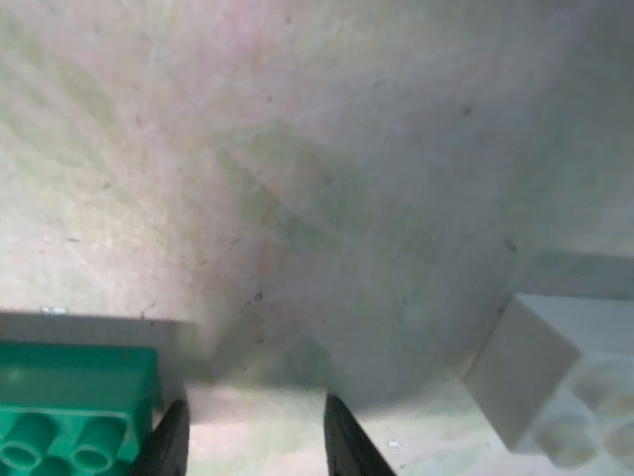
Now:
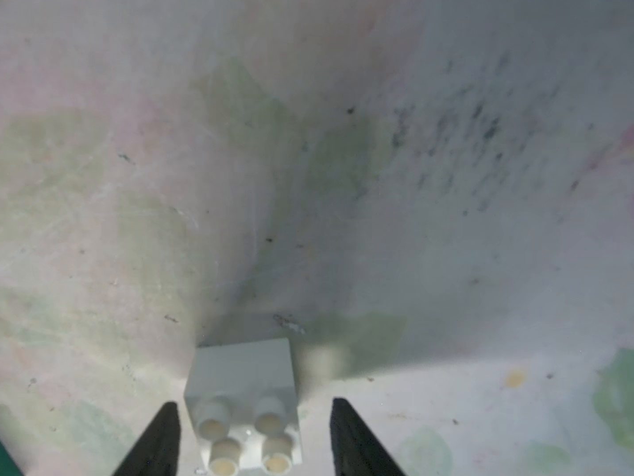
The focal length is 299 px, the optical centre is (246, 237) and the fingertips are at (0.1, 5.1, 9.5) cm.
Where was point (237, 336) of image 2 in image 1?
[574, 288]
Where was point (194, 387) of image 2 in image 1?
[575, 344]
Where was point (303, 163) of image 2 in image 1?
out of view
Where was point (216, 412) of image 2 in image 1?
[627, 385]
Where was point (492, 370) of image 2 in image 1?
out of view
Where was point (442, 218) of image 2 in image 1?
out of view
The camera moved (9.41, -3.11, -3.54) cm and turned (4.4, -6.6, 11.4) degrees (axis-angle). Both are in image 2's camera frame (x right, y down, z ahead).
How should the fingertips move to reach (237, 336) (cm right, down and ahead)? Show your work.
Same point in image 1: (574, 288)
Lens distortion: small
Corrected for the turn = (574, 288) rotated by (-4.4, 6.6, -11.4) degrees = (672, 241)
Disparity in x = 672 − 237 = 435 px
Pixels from centre = 672 − 246 = 426 px
Depth = (focal length × move right − pixels from centre × move ahead) / disparity = (299 × 9.41 − 426 × (-3.54)) / 435 = (2813.59 − (-1508.04)) / 435 = 4321.63 / 435 = 9.9 cm
Right of the camera ≈ -0.3 cm
Down from the camera ≈ 3.1 cm
Offset = (right, down, depth) − fingertips = (-0.3, 3.1, 9.9) − (0.1, 5.1, 9.5) = (-0.4, -2.0, 0.4) cm
Is that point where the fingertips would close? maybe
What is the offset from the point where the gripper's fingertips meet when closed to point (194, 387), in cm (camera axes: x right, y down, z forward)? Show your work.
Same point in image 1: (575, 344)
Lens distortion: small
Corrected for the turn = (575, 344) rotated by (-4.4, 6.6, -11.4) degrees = (694, 305)
Disparity in x = 694 − 194 = 500 px
Pixels from centre = 694 − 246 = 448 px
Depth = (focal length × move right − pixels from centre × move ahead) / disparity = (299 × 9.41 − 448 × (-3.54)) / 500 = (2813.59 − (-1585.92)) / 500 = 4399.51 / 500 = 8.8 cm
Right of the camera ≈ -1.5 cm
Down from the camera ≈ 4.1 cm
Offset = (right, down, depth) − fingertips = (-1.5, 4.1, 8.8) − (0.1, 5.1, 9.5) = (-1.6, -1.0, -0.7) cm
Is that point where the fingertips would close? maybe
